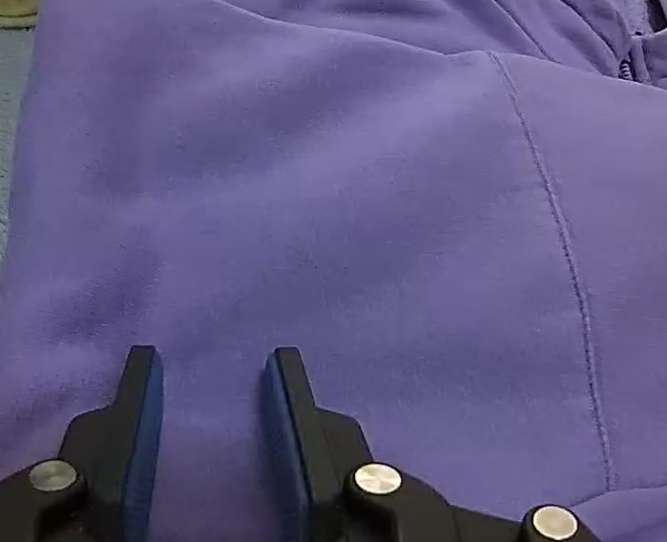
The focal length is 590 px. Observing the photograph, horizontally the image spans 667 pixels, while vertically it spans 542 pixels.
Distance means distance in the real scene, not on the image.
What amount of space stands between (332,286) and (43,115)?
84 mm

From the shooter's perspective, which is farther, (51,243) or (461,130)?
(461,130)

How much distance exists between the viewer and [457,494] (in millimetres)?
114

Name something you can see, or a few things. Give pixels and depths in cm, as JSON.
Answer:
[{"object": "purple fleece hoodie", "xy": [398, 185], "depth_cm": 15.3}]

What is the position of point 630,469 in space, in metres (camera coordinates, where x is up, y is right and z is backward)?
(-0.048, 0.074, -0.125)

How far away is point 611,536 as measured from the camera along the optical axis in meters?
0.114

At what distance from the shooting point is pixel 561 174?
165 mm

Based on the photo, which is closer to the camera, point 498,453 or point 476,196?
point 498,453

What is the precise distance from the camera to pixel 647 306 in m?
0.148

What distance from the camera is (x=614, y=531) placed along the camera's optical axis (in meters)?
0.115

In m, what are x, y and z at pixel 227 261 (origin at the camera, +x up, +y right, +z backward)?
(0.002, -0.024, -0.133)

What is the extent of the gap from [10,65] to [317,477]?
170mm

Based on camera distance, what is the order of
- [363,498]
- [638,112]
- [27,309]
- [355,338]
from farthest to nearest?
[638,112], [355,338], [27,309], [363,498]

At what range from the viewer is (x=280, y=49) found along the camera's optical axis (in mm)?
170

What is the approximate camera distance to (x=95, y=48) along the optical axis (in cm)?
14.5

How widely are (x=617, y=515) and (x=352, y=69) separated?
0.144m

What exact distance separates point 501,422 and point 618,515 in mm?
39

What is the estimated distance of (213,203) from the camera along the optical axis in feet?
0.461
